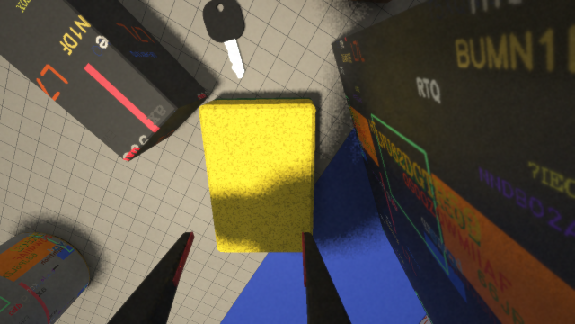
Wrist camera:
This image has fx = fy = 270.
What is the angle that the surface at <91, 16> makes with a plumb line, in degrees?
0
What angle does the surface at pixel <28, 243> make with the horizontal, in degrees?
90
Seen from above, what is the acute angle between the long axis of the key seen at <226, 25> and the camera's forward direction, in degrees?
17
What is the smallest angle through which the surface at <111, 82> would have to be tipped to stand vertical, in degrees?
90
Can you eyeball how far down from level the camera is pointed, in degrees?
69
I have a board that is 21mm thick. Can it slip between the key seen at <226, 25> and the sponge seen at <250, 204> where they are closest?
nope
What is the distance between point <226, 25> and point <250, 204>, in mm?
102
